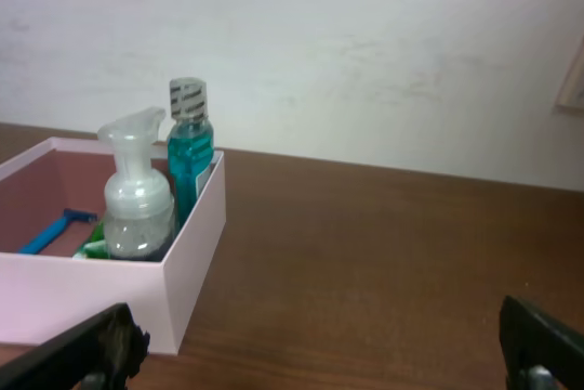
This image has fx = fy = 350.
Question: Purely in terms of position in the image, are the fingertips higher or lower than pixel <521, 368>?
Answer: higher

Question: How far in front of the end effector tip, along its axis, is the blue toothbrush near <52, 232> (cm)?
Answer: about 24.6 cm

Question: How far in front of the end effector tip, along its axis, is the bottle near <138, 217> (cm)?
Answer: about 13.3 cm

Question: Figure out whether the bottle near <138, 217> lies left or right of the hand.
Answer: left

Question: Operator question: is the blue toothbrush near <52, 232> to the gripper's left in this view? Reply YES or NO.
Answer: YES

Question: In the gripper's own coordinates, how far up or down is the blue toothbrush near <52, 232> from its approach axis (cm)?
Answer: 11.9 cm down

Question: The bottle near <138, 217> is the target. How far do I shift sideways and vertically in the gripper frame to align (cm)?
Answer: 11.0 cm left; 4.0 cm down

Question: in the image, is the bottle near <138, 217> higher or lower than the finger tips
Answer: higher

